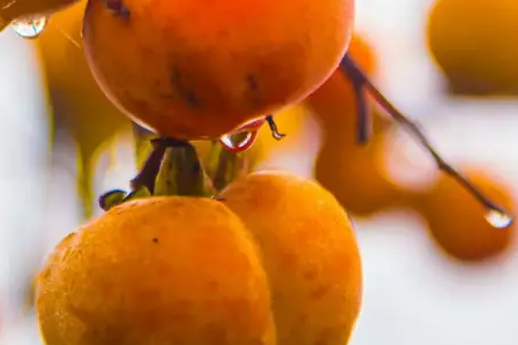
Of the ripe persimmon at [224, 20] and the fruit stem at [155, 163], the one with the larger depth is the fruit stem.
The direct distance between the ripe persimmon at [224, 20] and the fruit stem at [155, 163] works out to 6.3 centimetres.
